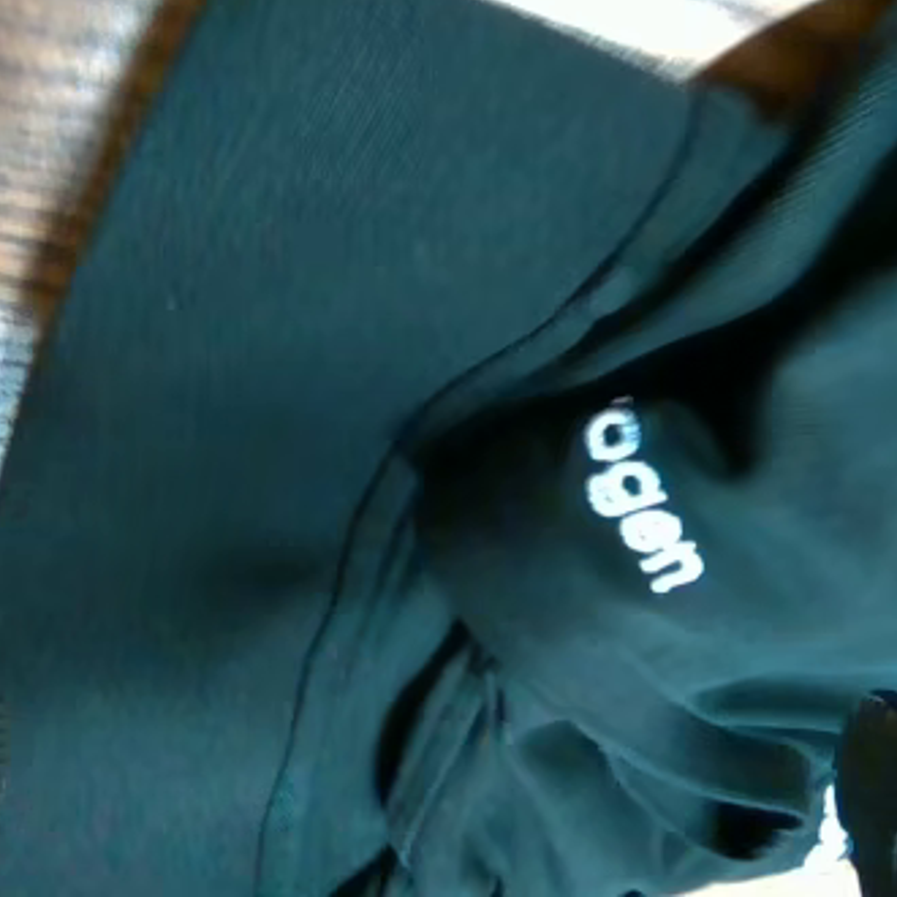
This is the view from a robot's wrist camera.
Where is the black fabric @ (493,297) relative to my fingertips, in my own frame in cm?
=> right: 1.0 centimetres; up: 3.3 centimetres; forward: 4.5 centimetres
